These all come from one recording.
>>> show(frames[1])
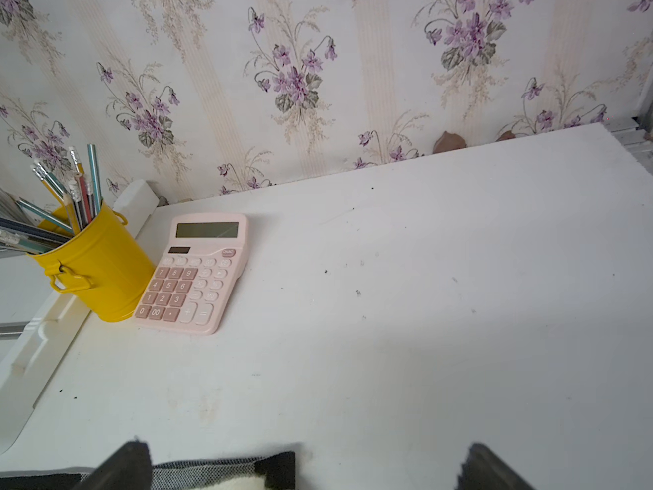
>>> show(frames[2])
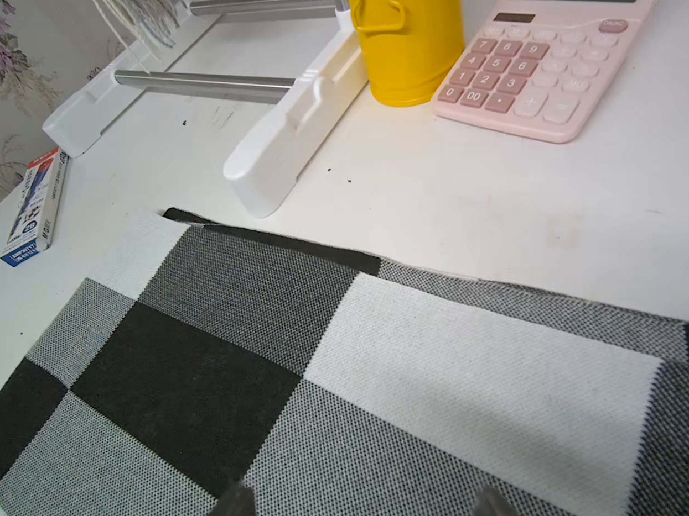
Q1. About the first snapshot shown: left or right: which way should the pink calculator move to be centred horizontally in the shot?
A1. right

